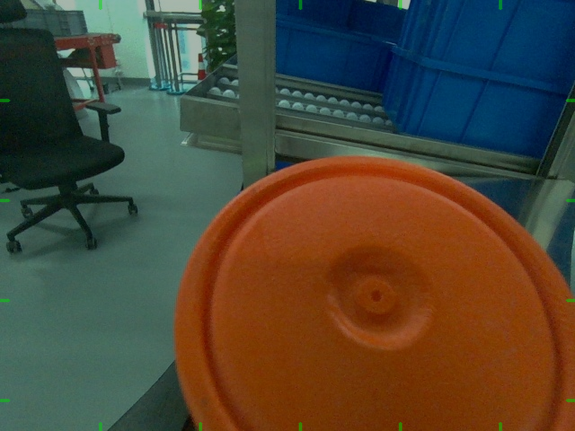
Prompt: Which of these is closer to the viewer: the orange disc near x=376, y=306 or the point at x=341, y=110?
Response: orange disc near x=376, y=306

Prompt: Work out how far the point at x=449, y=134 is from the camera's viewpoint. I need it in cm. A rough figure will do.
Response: 80

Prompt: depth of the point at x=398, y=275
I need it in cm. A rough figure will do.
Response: 8

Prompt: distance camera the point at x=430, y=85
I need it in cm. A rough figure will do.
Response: 75

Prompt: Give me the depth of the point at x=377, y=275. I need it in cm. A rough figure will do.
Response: 8

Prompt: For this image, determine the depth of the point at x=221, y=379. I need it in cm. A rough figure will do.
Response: 7

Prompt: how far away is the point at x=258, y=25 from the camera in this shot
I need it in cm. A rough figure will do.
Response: 60

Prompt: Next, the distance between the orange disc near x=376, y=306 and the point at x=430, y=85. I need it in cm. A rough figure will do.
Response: 79

